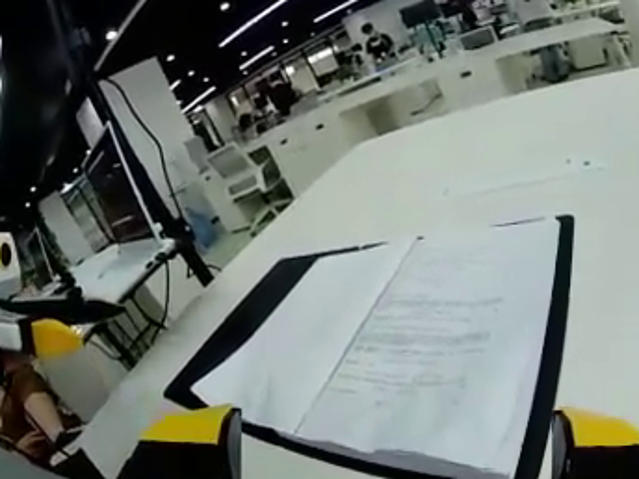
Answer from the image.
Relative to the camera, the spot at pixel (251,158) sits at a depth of 3.57 m.
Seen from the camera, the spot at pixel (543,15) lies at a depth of 3.34 m.
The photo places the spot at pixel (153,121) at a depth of 4.37 m.
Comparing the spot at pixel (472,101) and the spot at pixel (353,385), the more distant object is the spot at pixel (472,101).
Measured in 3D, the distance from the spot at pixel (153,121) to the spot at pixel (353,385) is 4.81 m.
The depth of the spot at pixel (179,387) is 0.50 m.
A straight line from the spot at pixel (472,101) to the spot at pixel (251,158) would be 2.08 m long.
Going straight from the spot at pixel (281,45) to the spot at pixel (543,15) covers 3.96 m.
